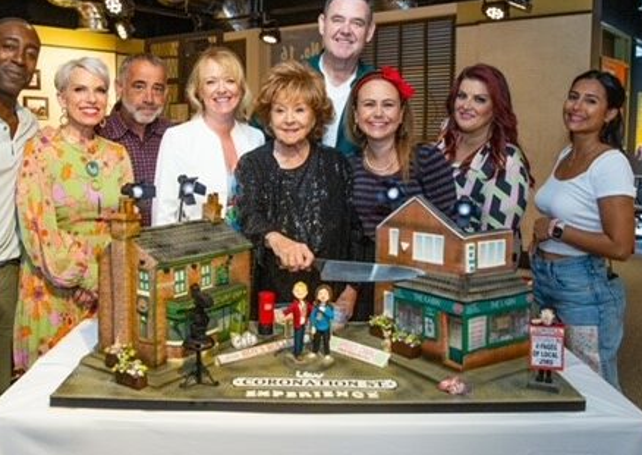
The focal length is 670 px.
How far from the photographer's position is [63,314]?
83.5 inches

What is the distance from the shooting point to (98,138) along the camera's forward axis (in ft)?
7.33

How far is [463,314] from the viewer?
1547 millimetres

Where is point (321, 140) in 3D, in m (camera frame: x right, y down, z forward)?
(0.00, -0.28, 2.14)

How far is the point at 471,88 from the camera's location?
7.23 ft

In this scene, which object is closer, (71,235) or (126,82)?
(71,235)

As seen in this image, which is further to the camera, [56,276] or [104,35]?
[104,35]

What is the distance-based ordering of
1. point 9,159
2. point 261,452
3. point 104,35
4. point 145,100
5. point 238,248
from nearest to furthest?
point 261,452
point 238,248
point 9,159
point 145,100
point 104,35

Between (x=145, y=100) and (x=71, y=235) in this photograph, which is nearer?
(x=71, y=235)

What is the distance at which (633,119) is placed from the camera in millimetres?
13237

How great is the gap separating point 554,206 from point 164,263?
152cm

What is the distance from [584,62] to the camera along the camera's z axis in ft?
22.7

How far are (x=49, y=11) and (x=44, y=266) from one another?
8.66 m

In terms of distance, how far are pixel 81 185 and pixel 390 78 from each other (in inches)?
40.1

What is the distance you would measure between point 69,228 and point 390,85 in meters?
1.08

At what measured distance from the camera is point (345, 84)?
8.03 ft

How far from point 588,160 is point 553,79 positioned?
5192mm

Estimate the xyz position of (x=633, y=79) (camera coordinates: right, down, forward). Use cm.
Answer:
(618, -292, 1329)

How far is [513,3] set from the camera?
6175 millimetres

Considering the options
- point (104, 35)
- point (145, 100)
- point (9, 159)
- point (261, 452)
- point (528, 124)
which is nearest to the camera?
point (261, 452)

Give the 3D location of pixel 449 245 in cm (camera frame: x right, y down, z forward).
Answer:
(31, 4, 161)

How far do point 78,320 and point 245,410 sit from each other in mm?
999

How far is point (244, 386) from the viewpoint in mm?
1445
